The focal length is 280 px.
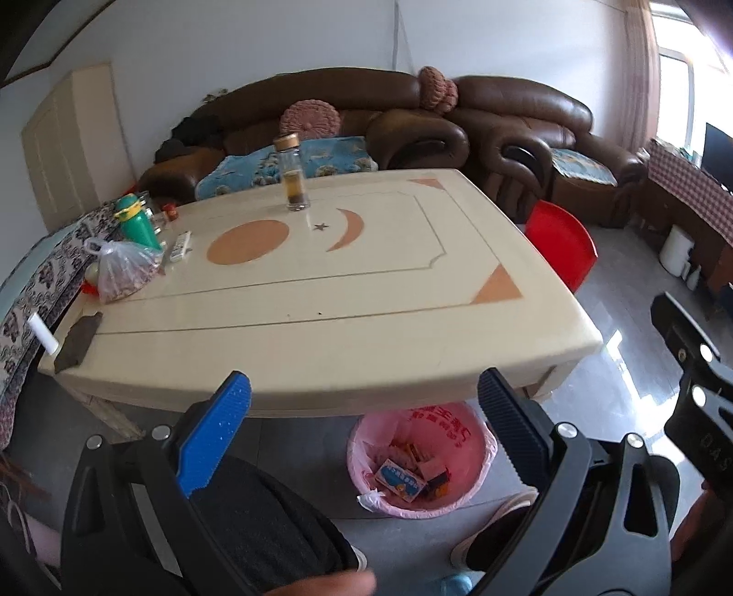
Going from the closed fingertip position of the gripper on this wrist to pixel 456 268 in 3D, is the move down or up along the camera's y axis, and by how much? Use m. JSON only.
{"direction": "up", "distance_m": 0.083}

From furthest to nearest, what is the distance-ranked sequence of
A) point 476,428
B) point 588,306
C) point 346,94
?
point 346,94 → point 588,306 → point 476,428

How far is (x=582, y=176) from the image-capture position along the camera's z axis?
1195 mm

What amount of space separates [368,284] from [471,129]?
138.9 cm

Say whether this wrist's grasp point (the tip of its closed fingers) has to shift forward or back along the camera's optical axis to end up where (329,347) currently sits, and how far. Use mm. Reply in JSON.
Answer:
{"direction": "forward", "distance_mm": 246}

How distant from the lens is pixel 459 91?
4.996ft

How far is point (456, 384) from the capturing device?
1.130 ft

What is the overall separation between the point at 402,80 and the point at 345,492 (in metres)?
2.15

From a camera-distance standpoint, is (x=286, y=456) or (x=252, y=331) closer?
(x=252, y=331)

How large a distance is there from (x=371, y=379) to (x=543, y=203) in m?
0.71

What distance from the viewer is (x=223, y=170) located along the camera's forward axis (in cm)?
134.0

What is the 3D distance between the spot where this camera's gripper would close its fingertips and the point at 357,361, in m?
0.23

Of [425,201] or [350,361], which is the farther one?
[425,201]

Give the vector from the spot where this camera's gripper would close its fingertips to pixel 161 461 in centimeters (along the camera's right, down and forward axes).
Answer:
(-5.5, 1.0, -8.0)

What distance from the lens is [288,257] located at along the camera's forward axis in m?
0.55

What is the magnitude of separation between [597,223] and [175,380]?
231.0 centimetres

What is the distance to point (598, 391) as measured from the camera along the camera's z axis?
0.69m

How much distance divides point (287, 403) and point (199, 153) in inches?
66.90

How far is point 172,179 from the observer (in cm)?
118.8

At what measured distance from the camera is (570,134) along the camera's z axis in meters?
1.52

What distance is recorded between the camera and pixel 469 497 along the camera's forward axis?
1.158ft

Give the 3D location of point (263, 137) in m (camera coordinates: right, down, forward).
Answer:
(-0.680, -1.031, 1.553)

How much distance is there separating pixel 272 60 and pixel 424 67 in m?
1.09

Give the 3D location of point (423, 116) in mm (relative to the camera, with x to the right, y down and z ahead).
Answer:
(299, -947, 1257)

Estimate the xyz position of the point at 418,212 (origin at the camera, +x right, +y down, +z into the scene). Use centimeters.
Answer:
(12.5, -19.9, 65.3)

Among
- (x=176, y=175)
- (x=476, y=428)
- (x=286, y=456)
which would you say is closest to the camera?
(x=476, y=428)

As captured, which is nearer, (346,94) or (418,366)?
(418,366)
